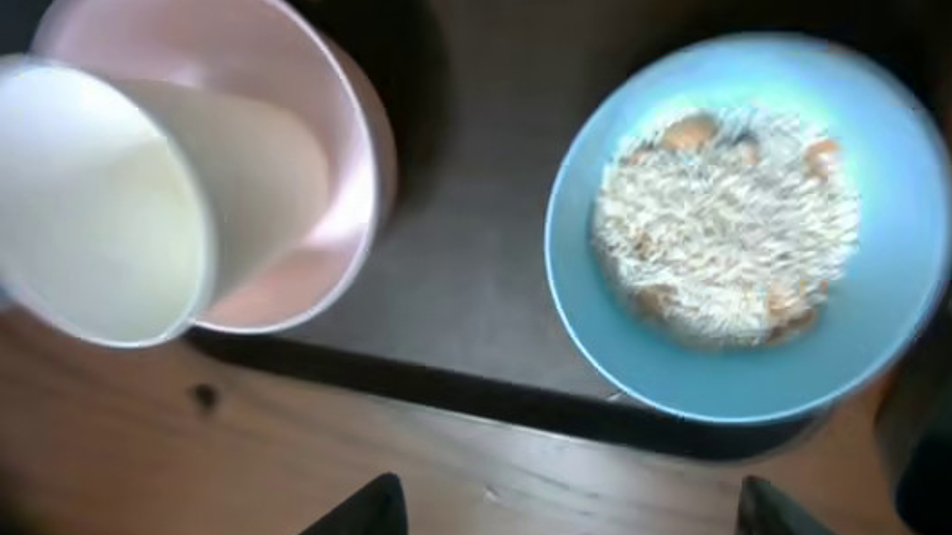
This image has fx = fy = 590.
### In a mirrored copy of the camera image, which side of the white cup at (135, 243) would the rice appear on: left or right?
left

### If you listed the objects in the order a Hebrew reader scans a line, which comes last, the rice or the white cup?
the white cup

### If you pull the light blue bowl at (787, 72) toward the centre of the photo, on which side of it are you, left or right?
left

